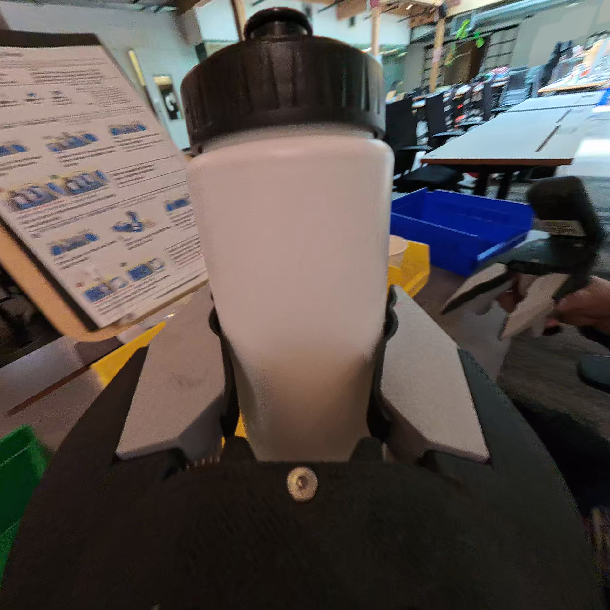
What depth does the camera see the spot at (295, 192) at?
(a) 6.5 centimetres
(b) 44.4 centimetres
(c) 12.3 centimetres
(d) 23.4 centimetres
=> a
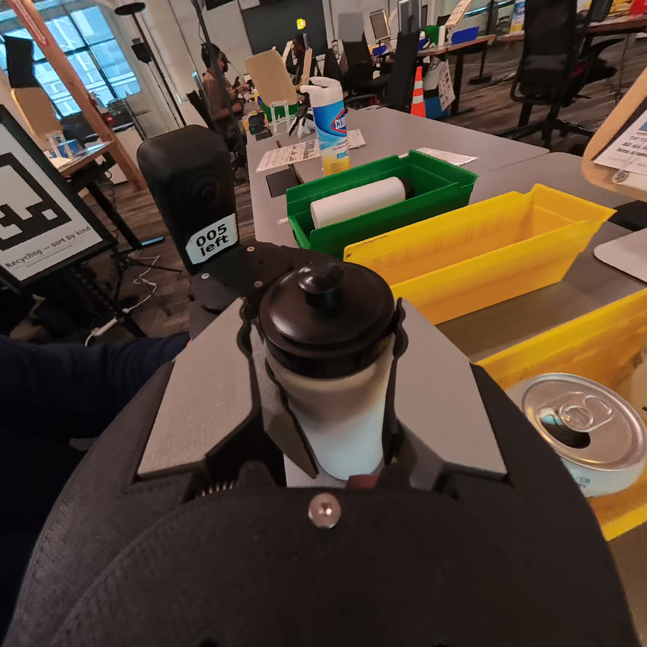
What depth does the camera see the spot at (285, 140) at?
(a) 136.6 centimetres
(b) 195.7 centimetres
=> a
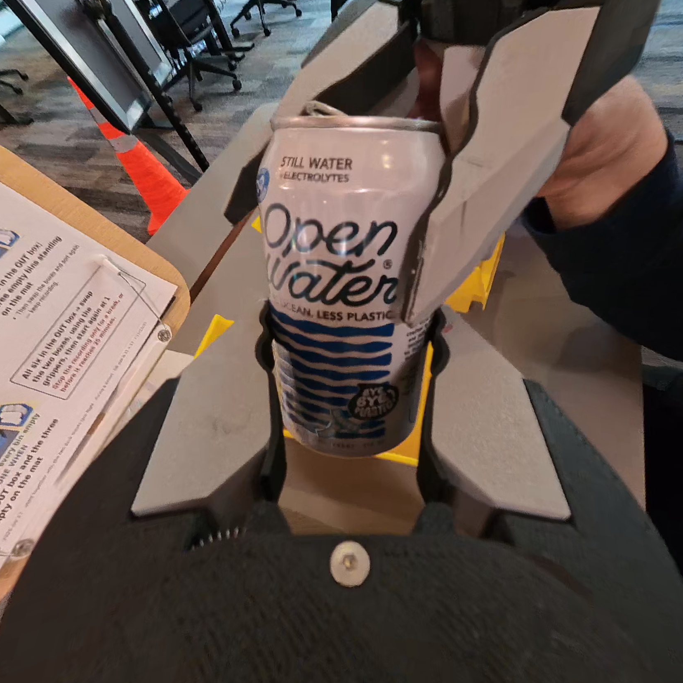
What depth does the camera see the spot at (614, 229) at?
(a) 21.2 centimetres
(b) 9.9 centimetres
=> a
